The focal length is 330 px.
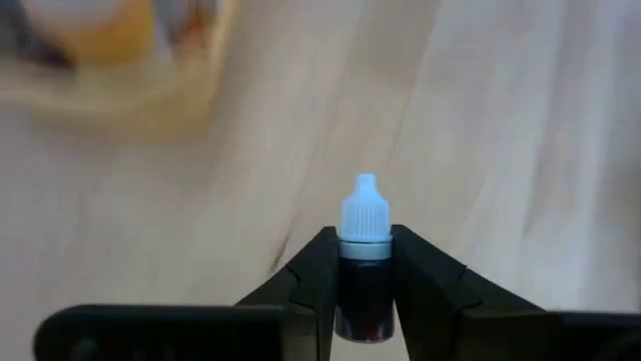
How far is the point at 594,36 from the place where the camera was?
23.4 cm

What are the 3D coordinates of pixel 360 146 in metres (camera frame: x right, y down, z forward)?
(0.021, -0.022, 0.188)

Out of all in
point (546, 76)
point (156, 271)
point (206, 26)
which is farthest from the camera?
point (546, 76)

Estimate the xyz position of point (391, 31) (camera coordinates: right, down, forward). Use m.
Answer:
(0.043, -0.098, 0.208)

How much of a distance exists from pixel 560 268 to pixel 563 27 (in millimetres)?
170

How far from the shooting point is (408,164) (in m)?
0.19

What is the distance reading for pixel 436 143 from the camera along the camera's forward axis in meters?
0.20

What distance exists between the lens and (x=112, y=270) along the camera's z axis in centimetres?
15.4

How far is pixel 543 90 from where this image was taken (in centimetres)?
21.8

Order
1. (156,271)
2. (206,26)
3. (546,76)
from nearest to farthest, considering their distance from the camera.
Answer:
(156,271) → (206,26) → (546,76)

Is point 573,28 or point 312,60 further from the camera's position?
point 573,28

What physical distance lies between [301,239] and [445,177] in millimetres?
93

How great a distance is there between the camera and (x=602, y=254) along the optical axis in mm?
201

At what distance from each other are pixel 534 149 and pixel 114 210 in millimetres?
247

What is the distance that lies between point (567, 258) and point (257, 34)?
23.1 centimetres

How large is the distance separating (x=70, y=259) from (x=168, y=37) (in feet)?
0.41

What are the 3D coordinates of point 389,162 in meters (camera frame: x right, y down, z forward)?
(0.038, -0.012, 0.190)

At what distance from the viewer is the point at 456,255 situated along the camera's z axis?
185 millimetres

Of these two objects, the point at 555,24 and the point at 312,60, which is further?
the point at 555,24

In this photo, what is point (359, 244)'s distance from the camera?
0.09 metres

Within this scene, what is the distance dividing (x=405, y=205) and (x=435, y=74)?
0.09 metres

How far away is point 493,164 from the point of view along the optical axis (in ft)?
0.66

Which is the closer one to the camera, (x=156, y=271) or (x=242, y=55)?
(x=156, y=271)
